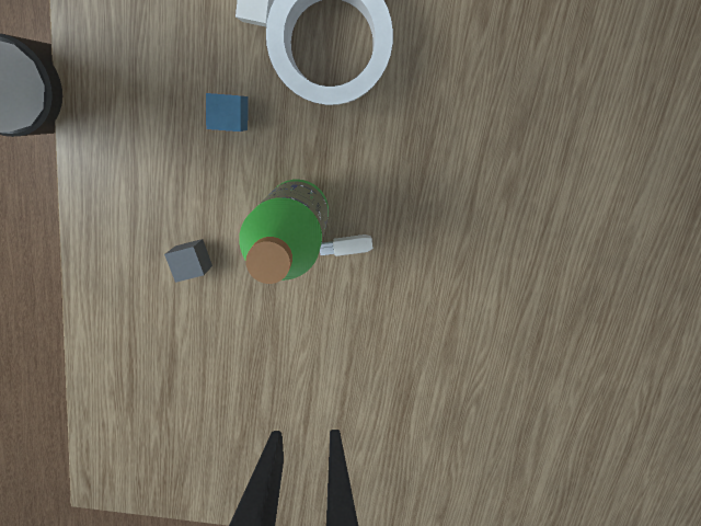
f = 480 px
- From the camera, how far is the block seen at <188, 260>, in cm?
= 47.7
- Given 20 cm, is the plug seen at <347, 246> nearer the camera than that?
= No
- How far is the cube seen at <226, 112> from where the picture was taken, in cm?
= 43.3
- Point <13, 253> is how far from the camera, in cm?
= 150.2
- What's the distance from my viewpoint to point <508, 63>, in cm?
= 44.7
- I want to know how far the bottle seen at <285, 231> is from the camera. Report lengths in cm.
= 34.5
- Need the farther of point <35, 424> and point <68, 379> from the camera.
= point <35, 424>
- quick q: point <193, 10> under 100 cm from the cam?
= Yes
